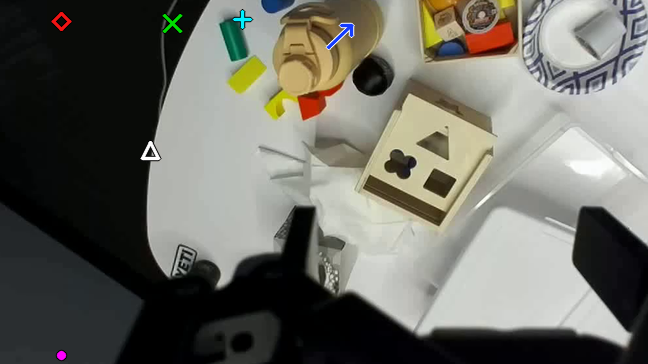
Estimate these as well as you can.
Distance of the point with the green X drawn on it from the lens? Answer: 1.66 m
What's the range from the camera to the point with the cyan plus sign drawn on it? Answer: 0.76 m
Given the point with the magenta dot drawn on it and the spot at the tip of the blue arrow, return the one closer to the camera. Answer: the spot at the tip of the blue arrow
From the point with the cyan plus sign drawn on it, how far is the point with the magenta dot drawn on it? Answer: 1.63 m
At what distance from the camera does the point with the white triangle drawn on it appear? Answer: 1.95 m
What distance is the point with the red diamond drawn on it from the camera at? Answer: 1.78 m
